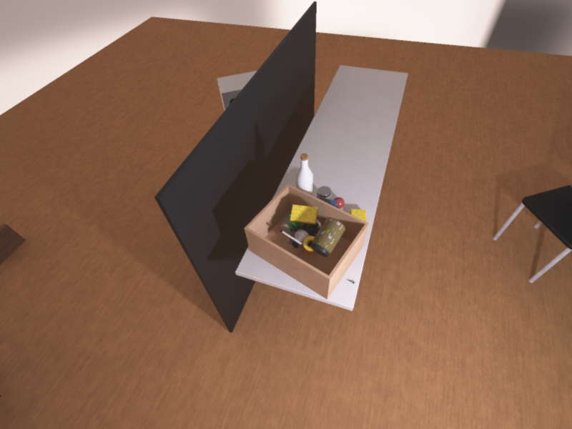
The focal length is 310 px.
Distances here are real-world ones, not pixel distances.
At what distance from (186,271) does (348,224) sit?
156.5 cm

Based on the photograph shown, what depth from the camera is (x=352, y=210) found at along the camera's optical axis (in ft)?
4.84

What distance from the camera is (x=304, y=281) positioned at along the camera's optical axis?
1.26m

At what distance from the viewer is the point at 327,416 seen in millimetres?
1792

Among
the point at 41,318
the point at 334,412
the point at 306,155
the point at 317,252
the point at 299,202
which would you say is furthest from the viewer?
the point at 41,318

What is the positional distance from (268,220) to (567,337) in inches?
82.37

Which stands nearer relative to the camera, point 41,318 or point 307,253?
point 307,253

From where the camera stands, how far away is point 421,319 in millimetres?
2108

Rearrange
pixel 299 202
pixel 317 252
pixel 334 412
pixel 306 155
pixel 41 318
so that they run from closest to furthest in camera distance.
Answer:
pixel 317 252 → pixel 306 155 → pixel 299 202 → pixel 334 412 → pixel 41 318

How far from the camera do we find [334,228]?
1.19 metres

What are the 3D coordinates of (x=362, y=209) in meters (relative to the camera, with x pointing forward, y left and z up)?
(1.474, -0.356, 0.022)

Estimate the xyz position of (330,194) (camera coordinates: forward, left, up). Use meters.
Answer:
(1.459, -0.207, 0.094)

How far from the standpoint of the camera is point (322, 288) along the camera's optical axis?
3.920ft

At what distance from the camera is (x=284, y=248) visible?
4.582 ft

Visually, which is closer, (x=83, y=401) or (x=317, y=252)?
(x=317, y=252)

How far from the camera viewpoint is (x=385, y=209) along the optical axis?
271.4 cm

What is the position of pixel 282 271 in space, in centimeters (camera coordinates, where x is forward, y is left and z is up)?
(132.5, 1.4, -23.9)

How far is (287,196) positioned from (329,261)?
1.141ft

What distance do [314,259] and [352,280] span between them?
184 millimetres

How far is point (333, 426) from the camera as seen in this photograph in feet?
5.78

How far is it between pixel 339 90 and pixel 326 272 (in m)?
1.43

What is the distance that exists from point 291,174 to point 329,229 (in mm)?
596

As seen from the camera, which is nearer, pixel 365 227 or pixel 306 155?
pixel 365 227
